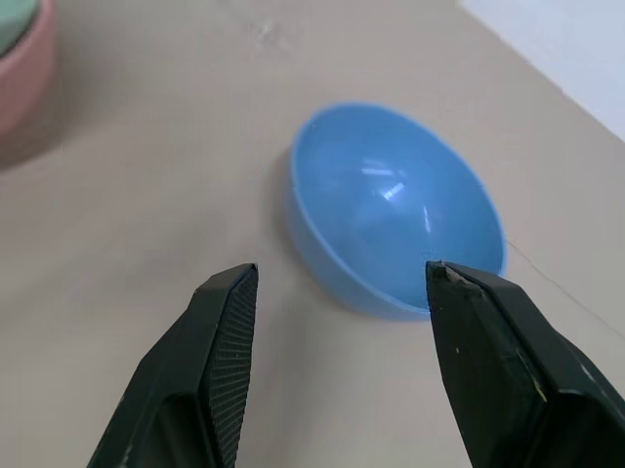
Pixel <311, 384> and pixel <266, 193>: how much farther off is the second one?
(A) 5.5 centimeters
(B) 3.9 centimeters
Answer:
(A)
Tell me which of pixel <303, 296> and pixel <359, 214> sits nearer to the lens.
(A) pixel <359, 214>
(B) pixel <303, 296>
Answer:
(B)
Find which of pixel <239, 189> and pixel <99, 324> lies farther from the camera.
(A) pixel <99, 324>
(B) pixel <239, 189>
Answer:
(B)
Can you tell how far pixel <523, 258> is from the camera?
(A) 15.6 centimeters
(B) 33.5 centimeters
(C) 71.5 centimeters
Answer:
(B)
